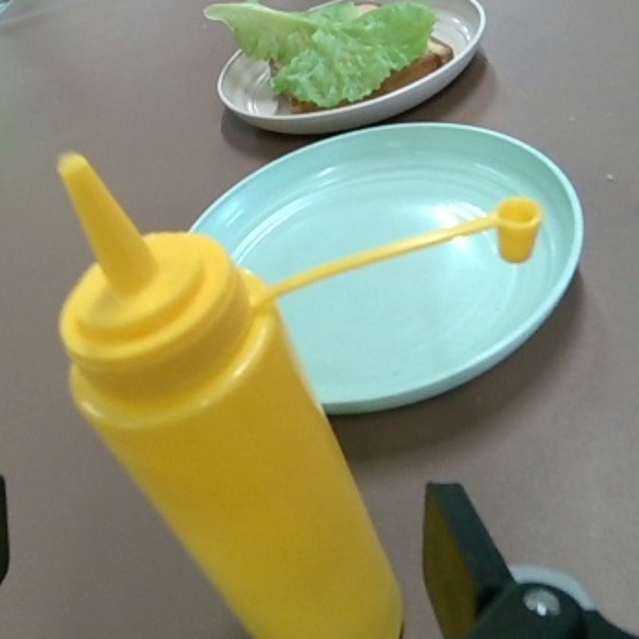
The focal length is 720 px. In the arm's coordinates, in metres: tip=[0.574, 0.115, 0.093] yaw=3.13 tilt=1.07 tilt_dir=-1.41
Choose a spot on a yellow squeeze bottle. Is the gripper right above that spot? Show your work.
Yellow squeeze bottle: at (188, 382)
Going straight down, the gripper lands at: (222, 496)
Error right in the image ~ 0.009 m (measured in the arm's xy plane; from this camera angle, the point appears left of the landing spot)
Error up in the image ~ -0.004 m
Image right, in the arm's axes = (cos(yaw), sin(yaw)) = (cos(3.13), sin(3.13)) = (-1.000, 0.012)
Image up, in the arm's axes = (-sin(yaw), cos(yaw)) = (-0.012, -1.000)
Move = error right * image right + error up * image up = 0.009 * (-1.000, 0.012) + (-0.004) * (-0.012, -1.000) = (-0.009, 0.004) m
Target = tip + move = (0.574, 0.115) + (-0.009, 0.004) = (0.565, 0.119) m
Length of the move = sqrt((-0.009)**2 + 0.004**2) = 0.010 m
Lined up (within 0.02 m)? 0.010 < 0.02, so yes
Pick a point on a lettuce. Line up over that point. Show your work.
Lettuce: at (332, 54)
Going straight down, the gripper lands at: (222, 496)
Error right in the image ~ 0.044 m
Error up in the image ~ 0.361 m
Image right, in the arm's axes = (cos(yaw), sin(yaw)) = (cos(3.13), sin(3.13)) = (-1.000, 0.012)
Image up, in the arm's axes = (-sin(yaw), cos(yaw)) = (-0.012, -1.000)
Move = error right * image right + error up * image up = 0.044 * (-1.000, 0.012) + 0.361 * (-0.012, -1.000) = (-0.048, -0.360) m
Target = tip + move = (0.574, 0.115) + (-0.048, -0.360) = (0.526, -0.245) m
Length of the move = sqrt((-0.048)**2 + (-0.360)**2) = 0.363 m
Already lined up (within 0.02 m)? 0.363 >= 0.02, so no
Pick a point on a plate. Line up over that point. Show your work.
Plate: at (389, 334)
Going straight down, the gripper lands at: (222, 496)
Error right in the image ~ 0.040 m
Error up in the image ~ 0.129 m
Image right, in the arm's axes = (cos(yaw), sin(yaw)) = (cos(3.13), sin(3.13)) = (-1.000, 0.012)
Image up, in the arm's axes = (-sin(yaw), cos(yaw)) = (-0.012, -1.000)
Move = error right * image right + error up * image up = 0.040 * (-1.000, 0.012) + 0.129 * (-0.012, -1.000) = (-0.042, -0.129) m
Target = tip + move = (0.574, 0.115) + (-0.042, -0.129) = (0.532, -0.014) m
Length of the move = sqrt((-0.042)**2 + (-0.129)**2) = 0.136 m
Already lined up (within 0.02 m)? 0.136 >= 0.02, so no
